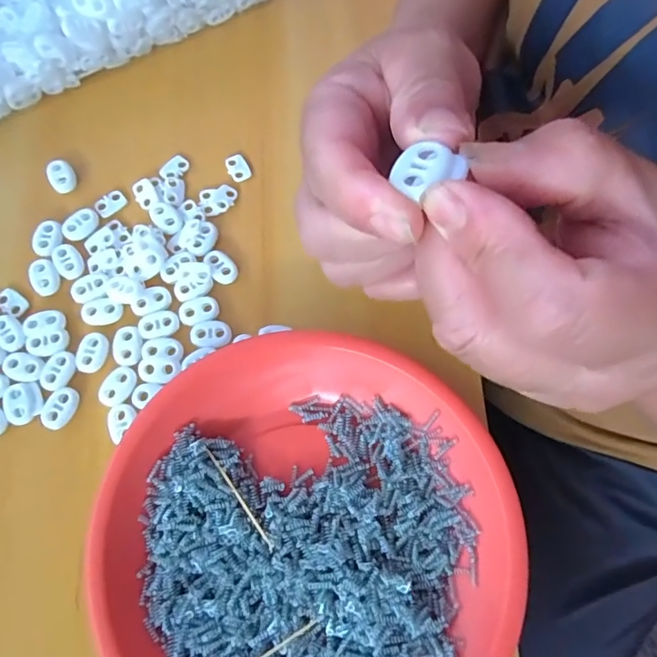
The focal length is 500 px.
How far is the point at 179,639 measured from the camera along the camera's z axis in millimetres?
219

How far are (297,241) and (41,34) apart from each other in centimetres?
19.1

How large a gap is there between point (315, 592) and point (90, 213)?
24.3cm

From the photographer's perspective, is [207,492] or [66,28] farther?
[66,28]

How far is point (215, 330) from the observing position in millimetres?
274

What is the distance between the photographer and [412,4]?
23.2 centimetres

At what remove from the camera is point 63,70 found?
0.302 metres

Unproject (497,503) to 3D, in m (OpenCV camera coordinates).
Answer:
(0.079, 0.082, 0.235)

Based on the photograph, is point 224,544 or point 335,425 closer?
point 224,544

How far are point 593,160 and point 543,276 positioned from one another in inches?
1.62

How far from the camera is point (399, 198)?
127mm

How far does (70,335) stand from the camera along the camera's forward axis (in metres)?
0.271

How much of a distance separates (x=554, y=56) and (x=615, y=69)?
28 mm

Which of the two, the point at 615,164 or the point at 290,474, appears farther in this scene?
the point at 290,474

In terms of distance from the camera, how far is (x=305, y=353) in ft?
0.849

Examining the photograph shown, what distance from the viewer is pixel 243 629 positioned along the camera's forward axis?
224mm

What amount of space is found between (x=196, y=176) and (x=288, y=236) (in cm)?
7.3

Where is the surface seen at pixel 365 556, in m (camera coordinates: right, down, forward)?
(0.017, 0.109, 0.237)

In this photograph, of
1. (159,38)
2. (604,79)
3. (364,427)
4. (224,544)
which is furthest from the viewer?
(159,38)

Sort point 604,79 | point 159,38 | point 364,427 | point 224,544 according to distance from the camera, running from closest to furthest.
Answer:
point 604,79 < point 224,544 < point 364,427 < point 159,38

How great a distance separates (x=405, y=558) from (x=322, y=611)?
0.046 metres

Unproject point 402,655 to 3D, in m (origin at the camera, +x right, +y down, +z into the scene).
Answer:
(0.033, 0.148, 0.225)

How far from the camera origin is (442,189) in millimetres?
122
